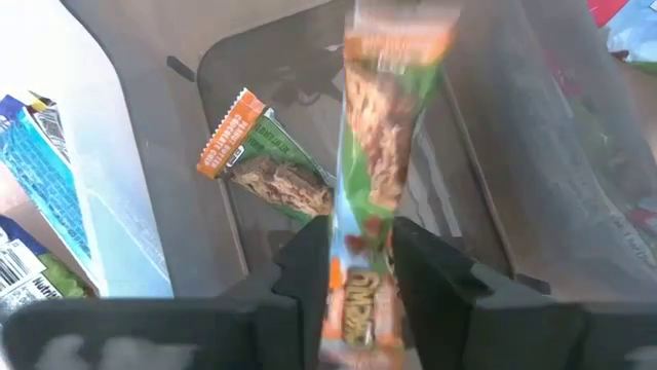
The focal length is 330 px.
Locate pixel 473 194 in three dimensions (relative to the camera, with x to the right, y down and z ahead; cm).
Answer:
(7.2, 0.6, 16.2)

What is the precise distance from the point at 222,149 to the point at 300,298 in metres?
0.108

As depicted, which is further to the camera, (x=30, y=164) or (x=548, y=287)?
(x=30, y=164)

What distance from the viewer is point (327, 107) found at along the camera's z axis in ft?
0.558

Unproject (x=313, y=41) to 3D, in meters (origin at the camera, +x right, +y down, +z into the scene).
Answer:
(-0.007, -0.075, 0.175)

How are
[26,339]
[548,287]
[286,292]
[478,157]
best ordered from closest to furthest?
[26,339], [286,292], [548,287], [478,157]

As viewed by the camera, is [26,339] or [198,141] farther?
[198,141]

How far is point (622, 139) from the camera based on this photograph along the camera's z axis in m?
0.129

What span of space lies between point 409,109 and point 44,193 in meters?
0.174

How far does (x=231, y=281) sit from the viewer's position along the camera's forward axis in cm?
16.6

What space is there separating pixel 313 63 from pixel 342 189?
0.340 ft

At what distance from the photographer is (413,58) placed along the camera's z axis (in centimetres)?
8.4

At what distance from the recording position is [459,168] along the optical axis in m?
0.163

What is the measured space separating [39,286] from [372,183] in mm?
162

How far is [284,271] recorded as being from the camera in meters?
0.068

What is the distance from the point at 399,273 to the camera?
0.097 m

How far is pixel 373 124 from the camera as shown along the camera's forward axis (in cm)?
8.8

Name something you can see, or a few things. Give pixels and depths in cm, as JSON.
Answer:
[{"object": "green-and-orange bar", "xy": [269, 168], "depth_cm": 14.3}]
